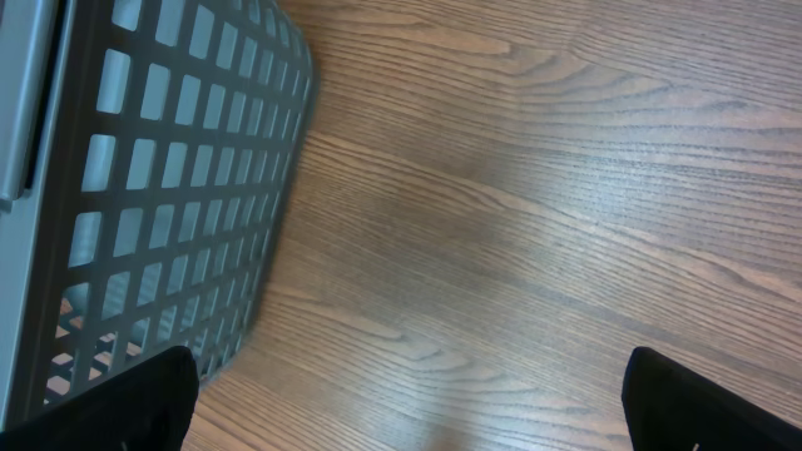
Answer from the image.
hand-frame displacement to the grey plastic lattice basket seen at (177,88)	Left: 4.5 inches; up: 1.8 inches; forward: 5.7 inches
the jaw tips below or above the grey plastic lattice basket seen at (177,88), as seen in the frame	Below
